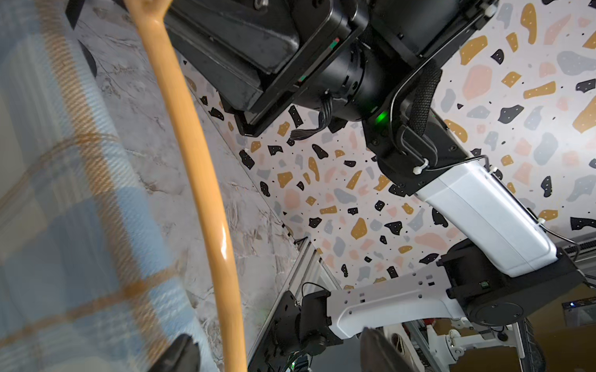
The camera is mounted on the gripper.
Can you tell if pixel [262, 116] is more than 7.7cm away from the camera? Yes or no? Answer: Yes.
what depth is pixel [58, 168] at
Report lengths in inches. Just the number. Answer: 6.0
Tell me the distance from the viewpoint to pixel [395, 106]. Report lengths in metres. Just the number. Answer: 0.215
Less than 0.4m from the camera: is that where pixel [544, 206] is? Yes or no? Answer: No.
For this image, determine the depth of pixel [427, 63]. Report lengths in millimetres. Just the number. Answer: 202
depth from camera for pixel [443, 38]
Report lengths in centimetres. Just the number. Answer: 18.6
